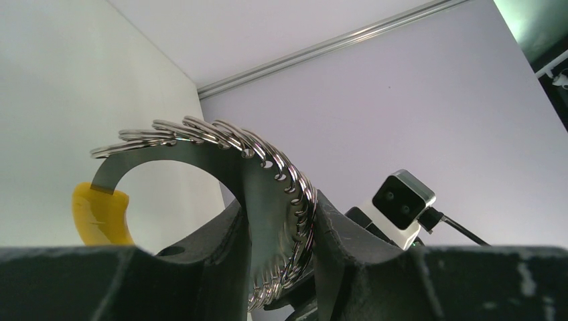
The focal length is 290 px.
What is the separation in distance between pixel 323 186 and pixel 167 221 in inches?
17.64

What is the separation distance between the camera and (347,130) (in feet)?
2.776

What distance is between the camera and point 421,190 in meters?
0.254

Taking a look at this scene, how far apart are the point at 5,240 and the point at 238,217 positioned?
0.940 ft

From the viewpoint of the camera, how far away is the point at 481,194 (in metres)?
0.752

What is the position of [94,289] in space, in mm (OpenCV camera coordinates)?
(-21, 14, 32)

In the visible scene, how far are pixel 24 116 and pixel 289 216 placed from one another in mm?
358

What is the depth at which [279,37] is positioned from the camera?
0.803 m

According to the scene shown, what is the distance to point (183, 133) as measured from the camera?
0.093 metres

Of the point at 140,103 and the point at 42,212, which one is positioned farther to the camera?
the point at 140,103

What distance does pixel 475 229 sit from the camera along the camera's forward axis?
740mm

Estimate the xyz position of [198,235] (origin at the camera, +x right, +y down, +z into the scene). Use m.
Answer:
(-0.027, 0.022, 0.088)

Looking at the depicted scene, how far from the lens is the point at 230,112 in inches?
36.28

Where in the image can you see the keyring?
(268,180)

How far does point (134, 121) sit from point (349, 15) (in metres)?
0.632

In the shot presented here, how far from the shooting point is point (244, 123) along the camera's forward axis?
0.906 m

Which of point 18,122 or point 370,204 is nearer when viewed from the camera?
point 370,204

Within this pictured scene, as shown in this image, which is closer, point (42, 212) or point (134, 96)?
point (42, 212)
